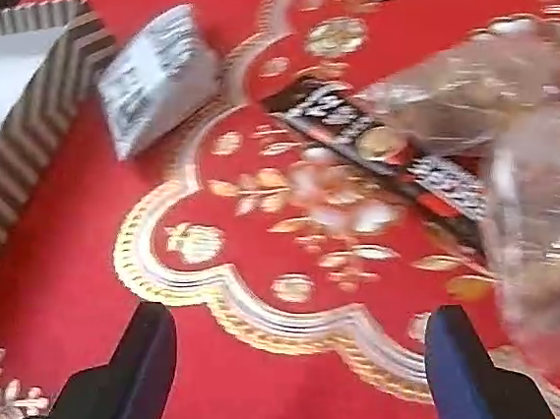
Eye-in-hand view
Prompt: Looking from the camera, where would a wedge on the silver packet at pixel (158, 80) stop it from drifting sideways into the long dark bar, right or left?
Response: Right.

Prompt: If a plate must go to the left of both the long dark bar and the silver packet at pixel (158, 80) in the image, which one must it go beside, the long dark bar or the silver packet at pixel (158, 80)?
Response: The silver packet.

